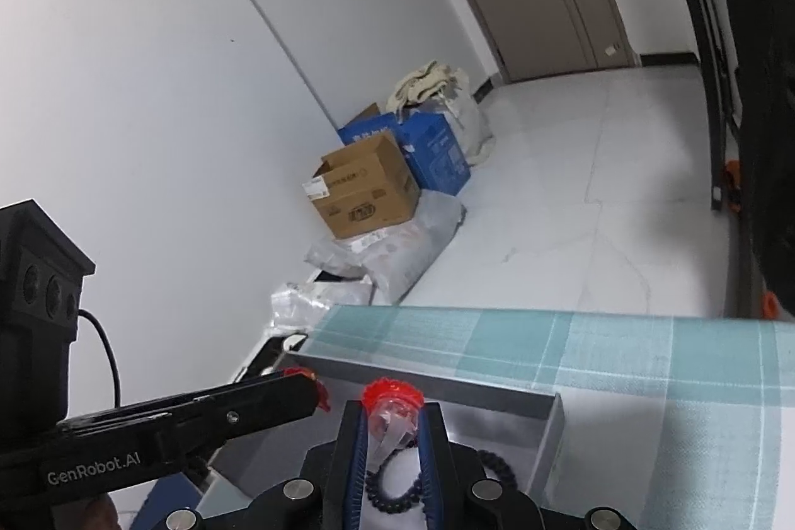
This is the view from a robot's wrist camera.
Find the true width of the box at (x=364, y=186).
Maybe 28.9 centimeters.

